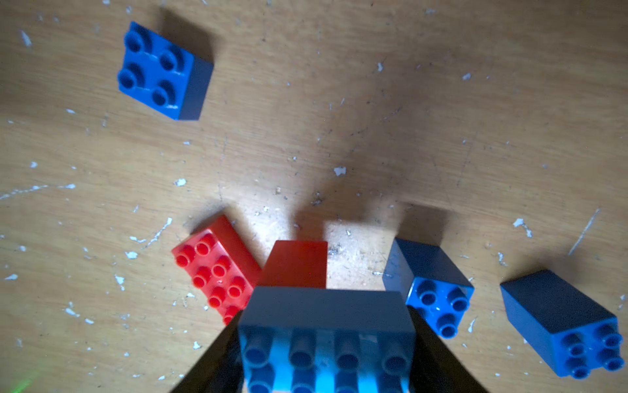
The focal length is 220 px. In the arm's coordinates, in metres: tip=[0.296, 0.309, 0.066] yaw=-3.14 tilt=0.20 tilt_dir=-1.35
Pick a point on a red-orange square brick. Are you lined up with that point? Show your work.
Red-orange square brick: pixel (214, 257)
Spot straight below the gripper: (318, 320)
Offset right in the image ≈ -0.066 m
Offset up in the image ≈ 0.002 m
Image right, in the arm's axes = (cos(yaw), sin(yaw)) = (cos(-3.14), sin(-3.14)) = (-1.000, -0.002)
Image up, in the arm's axes = (-sin(yaw), cos(yaw)) = (0.002, -1.000)
Move = offset right × image right + offset up × image up = -0.066 × (-1.000, -0.002) + 0.002 × (0.002, -1.000) = (0.066, -0.002) m
New position = tip + move = (0.296, 0.309) + (0.066, -0.002) = (0.362, 0.307) m
Length of the move = √(0.066² + (-0.002)²) = 0.066 m
Lined up (within 0.02 m)? 0.066 ≥ 0.02, so no
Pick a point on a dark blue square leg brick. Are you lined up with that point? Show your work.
Dark blue square leg brick: pixel (164, 77)
Spot straight below the gripper: (318, 320)
Offset right in the image ≈ -0.078 m
Offset up in the image ≈ 0.097 m
Image right, in the arm's axes = (cos(yaw), sin(yaw)) = (cos(-3.14), sin(-3.14)) = (-1.000, -0.002)
Image up, in the arm's axes = (-sin(yaw), cos(yaw)) = (0.002, -1.000)
Move = offset right × image right + offset up × image up = -0.078 × (-1.000, -0.002) + 0.097 × (0.002, -1.000) = (0.078, -0.097) m
New position = tip + move = (0.296, 0.309) + (0.078, -0.097) = (0.374, 0.212) m
Length of the move = √(0.078² + (-0.097)²) = 0.124 m
Lined up (within 0.02 m)? 0.124 ≥ 0.02, so no
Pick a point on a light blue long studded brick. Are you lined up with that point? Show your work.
Light blue long studded brick: pixel (323, 340)
Spot straight below the gripper: (318, 320)
Offset right in the image ≈ 0.003 m
Offset up in the image ≈ 0.014 m, after correcting for the viewing angle (in raw pixels, the point is below the landing spot)
Image right, in the arm's axes = (cos(yaw), sin(yaw)) = (cos(-3.14), sin(-3.14)) = (-1.000, -0.002)
Image up, in the arm's axes = (-sin(yaw), cos(yaw)) = (0.002, -1.000)
Move = offset right × image right + offset up × image up = 0.003 × (-1.000, -0.002) + 0.014 × (0.002, -1.000) = (-0.003, -0.014) m
New position = tip + move = (0.296, 0.309) + (-0.003, -0.014) = (0.293, 0.295) m
Length of the move = √((-0.003)² + (-0.014)²) = 0.014 m
Lined up (within 0.02 m)? 0.014 < 0.02, so yes
